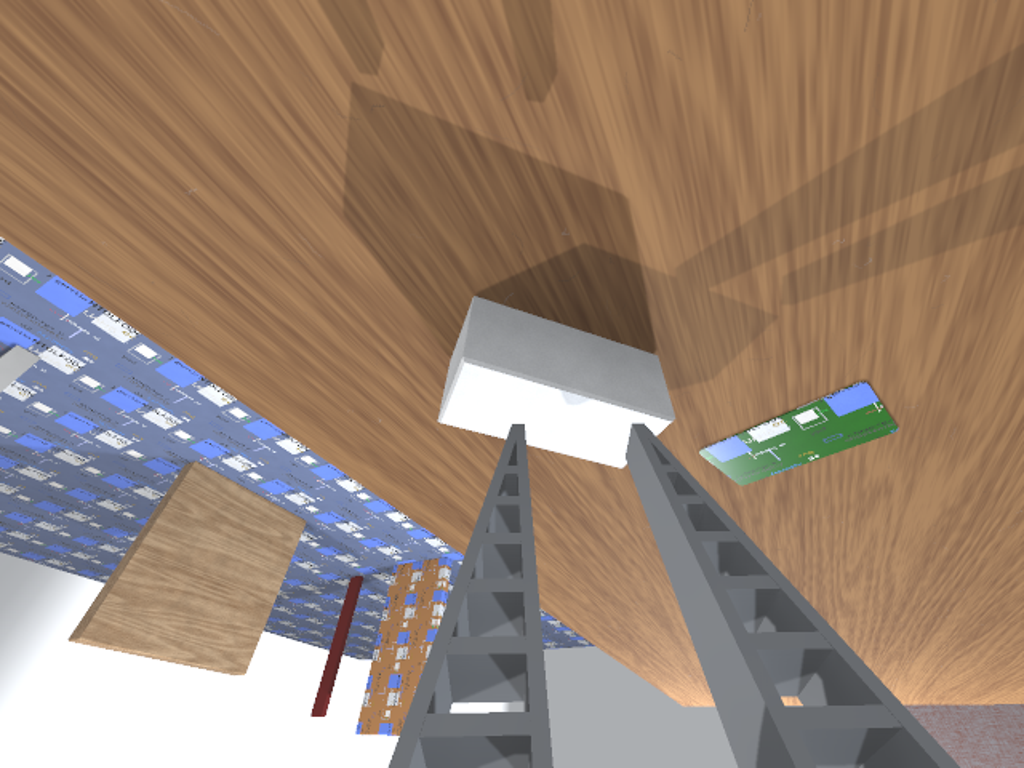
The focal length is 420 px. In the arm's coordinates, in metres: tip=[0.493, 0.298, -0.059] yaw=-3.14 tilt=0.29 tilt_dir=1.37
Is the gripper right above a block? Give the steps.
Block: at (552, 384)
Spot straight below the gripper: (574, 411)
Gap right in the image ≈ -0.010 m
Gap up in the image ≈ 0.014 m
Image right, in the arm's axes = (cos(yaw), sin(yaw)) = (cos(-3.14), sin(-3.14)) = (-1.000, -0.002)
Image up, in the arm's axes = (-sin(yaw), cos(yaw)) = (0.002, -1.000)
Move = gap right × image right + gap up × image up = -0.010 × (-1.000, -0.002) + 0.014 × (0.002, -1.000) = (0.010, -0.014) m
New position = tip + move = (0.493, 0.298) + (0.010, -0.014) = (0.503, 0.284) m
Distance to move = √(0.010² + (-0.014)²) = 0.017 m
Lined up (within 0.02 m)? 0.017 < 0.02, so yes
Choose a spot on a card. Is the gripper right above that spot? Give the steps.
Card: at (802, 436)
Spot straight below the gripper: (574, 411)
Gap right in the image ≈ 0.134 m
Gap up in the image ≈ -0.058 m
Image right, in the arm's axes = (cos(yaw), sin(yaw)) = (cos(-3.14), sin(-3.14)) = (-1.000, -0.002)
Image up, in the arm's axes = (-sin(yaw), cos(yaw)) = (0.002, -1.000)
Move = gap right × image right + gap up × image up = 0.134 × (-1.000, -0.002) + (-0.058) × (0.002, -1.000) = (-0.134, 0.058) m
New position = tip + move = (0.493, 0.298) + (-0.134, 0.058) = (0.359, 0.356) m
Distance to move = √((-0.134)² + 0.058²) = 0.146 m
Lined up (within 0.02 m)? 0.146 ≥ 0.02, so no
